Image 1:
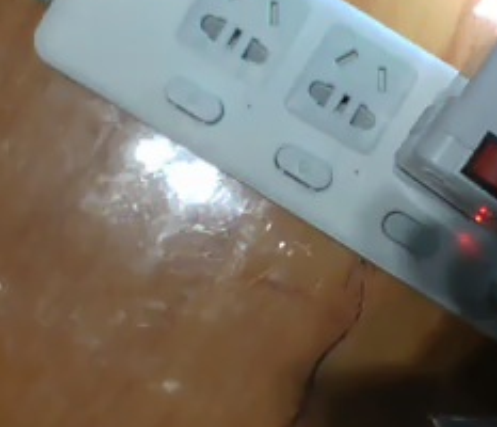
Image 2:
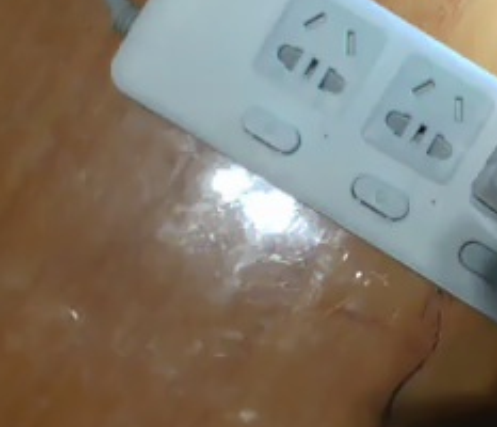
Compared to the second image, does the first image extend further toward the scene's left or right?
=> right
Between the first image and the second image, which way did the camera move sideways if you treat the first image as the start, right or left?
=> left
